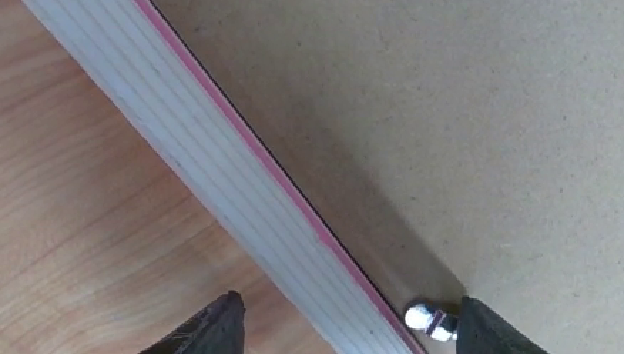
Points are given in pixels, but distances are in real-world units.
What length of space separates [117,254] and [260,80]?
0.054 metres

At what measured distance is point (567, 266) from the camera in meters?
0.149

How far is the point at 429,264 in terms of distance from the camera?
14.8cm

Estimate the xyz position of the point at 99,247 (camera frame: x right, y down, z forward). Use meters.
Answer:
(-0.049, 0.016, 0.144)

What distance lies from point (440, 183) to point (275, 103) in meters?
0.041

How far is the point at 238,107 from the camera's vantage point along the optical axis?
0.130 metres

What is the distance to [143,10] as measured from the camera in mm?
118

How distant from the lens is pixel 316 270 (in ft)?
0.452

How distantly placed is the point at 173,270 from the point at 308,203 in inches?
1.48

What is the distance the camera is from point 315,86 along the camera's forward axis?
0.423ft

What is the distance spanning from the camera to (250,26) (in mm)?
124

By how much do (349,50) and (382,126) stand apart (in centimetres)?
1.8

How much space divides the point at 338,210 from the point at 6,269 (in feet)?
0.255

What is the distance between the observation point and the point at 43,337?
15.4 centimetres

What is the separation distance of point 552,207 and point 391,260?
4.0 centimetres

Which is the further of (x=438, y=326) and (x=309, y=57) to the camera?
(x=438, y=326)

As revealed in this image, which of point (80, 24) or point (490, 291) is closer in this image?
point (80, 24)

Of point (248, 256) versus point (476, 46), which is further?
point (248, 256)

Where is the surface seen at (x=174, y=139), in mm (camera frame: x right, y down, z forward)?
(-27, -7, 125)

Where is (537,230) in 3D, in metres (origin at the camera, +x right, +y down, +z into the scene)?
(0.055, 0.013, 0.145)

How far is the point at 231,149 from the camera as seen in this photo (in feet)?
0.416
